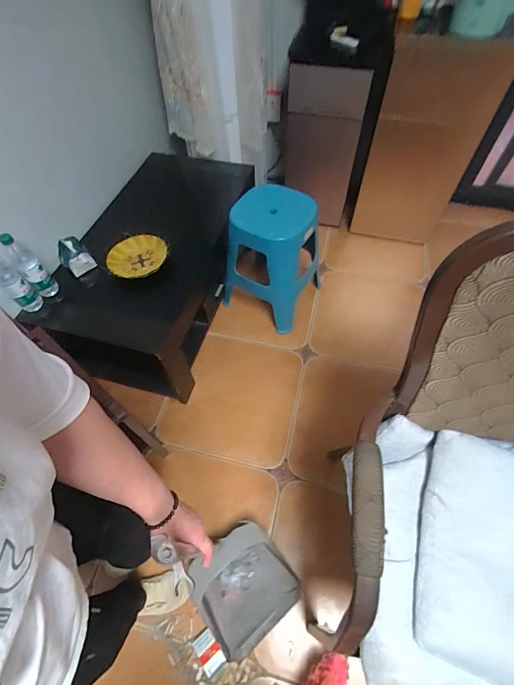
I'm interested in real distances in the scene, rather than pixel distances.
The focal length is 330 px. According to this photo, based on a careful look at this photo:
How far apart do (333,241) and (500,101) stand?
0.879 metres

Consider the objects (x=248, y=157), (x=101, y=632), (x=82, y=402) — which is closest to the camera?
(x=82, y=402)

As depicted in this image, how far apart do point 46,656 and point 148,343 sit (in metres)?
0.998

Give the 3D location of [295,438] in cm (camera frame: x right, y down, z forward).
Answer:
(14.3, 35.2, 120.8)

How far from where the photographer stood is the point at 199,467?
1.149m

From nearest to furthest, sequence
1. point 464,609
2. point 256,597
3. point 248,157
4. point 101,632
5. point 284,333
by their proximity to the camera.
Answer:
point 464,609
point 101,632
point 256,597
point 284,333
point 248,157

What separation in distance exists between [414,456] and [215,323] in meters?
0.992

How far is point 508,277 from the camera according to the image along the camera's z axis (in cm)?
40.5

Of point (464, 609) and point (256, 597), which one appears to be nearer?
point (464, 609)

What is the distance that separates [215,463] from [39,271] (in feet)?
2.787

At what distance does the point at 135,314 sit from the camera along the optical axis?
1.217m

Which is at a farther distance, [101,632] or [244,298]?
[244,298]

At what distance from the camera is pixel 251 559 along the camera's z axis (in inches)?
38.97

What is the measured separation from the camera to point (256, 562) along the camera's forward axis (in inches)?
38.95

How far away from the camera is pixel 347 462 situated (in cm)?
70.1

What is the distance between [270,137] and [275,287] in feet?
3.161

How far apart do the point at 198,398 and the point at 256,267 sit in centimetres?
71.2

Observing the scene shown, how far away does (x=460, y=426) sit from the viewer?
626 millimetres

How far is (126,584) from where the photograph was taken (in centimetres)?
90.6

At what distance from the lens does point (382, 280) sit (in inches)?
64.77

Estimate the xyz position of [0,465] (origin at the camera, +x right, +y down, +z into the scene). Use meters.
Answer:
(-0.161, 0.078, 0.207)

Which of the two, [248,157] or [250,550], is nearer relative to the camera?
[250,550]

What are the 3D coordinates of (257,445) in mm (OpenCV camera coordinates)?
(3, 377, 1203)
